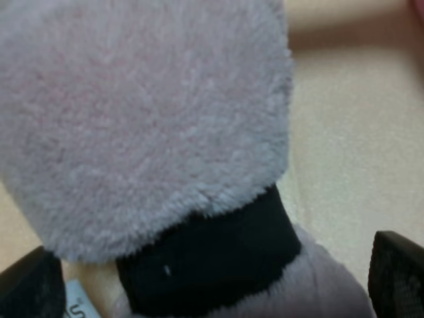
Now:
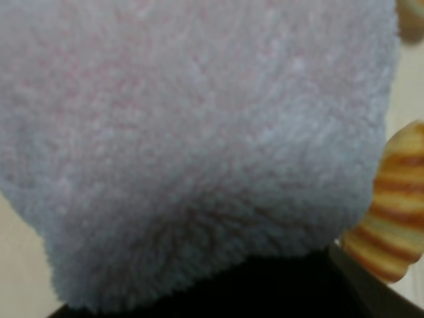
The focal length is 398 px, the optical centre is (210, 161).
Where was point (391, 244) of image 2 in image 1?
out of view
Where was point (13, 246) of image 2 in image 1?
out of view
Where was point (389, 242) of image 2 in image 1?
out of view
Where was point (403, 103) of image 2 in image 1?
out of view
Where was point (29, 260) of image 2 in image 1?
out of view
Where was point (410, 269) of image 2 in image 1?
out of view
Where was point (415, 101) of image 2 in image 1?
out of view
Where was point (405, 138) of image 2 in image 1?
out of view
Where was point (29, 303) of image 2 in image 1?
out of view
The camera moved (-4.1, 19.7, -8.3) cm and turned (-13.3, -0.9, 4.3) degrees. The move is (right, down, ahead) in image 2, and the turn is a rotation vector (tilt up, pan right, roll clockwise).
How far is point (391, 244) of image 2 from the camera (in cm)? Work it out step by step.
In image 1: out of view, so can't triangulate
Estimated depth ~ 28.7 cm
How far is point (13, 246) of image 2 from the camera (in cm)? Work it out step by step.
In image 1: out of view, so can't triangulate
Estimated depth ~ 30.4 cm
